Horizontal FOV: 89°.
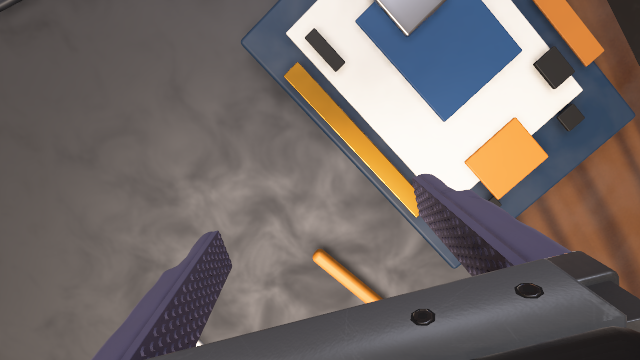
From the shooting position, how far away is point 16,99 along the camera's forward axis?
0.335 m

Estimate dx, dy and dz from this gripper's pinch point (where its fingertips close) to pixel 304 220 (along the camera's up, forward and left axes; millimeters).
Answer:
(-18, 155, 16)

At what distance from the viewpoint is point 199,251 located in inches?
6.30

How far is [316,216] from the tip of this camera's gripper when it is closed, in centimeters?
15.4

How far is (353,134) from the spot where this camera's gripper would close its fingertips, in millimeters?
134

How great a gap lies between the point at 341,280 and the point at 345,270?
11 millimetres

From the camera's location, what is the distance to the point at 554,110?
0.969 feet

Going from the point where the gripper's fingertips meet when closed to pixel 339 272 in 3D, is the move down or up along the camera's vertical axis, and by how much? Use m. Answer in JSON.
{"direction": "down", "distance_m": 0.070}

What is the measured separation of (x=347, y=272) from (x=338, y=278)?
0.011 metres

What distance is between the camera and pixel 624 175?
31.9 centimetres

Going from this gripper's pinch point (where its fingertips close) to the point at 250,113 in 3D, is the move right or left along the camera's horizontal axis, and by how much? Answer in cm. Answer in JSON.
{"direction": "left", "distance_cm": 6.8}

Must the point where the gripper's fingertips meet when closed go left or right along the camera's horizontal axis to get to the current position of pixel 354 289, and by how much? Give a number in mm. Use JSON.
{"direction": "right", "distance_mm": 36}

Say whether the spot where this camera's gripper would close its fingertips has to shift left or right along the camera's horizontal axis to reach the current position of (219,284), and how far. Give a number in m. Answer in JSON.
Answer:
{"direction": "left", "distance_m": 0.051}

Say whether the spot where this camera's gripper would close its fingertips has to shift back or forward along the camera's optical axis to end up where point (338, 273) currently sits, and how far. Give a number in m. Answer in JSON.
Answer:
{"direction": "forward", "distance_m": 0.149}

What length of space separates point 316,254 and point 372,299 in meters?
0.075

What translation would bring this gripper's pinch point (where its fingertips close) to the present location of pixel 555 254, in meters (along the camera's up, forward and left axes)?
(0.005, -0.098, -0.062)

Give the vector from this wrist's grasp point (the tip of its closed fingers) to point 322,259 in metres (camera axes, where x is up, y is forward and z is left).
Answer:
(-0.057, 0.147, -0.003)

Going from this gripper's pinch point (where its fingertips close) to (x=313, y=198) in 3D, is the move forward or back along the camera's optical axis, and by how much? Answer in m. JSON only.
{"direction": "forward", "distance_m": 0.149}

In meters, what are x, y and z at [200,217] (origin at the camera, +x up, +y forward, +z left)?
(-0.040, 0.347, 0.127)

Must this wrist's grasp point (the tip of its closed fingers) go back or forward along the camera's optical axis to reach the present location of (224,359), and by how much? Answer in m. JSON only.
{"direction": "back", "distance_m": 0.117}
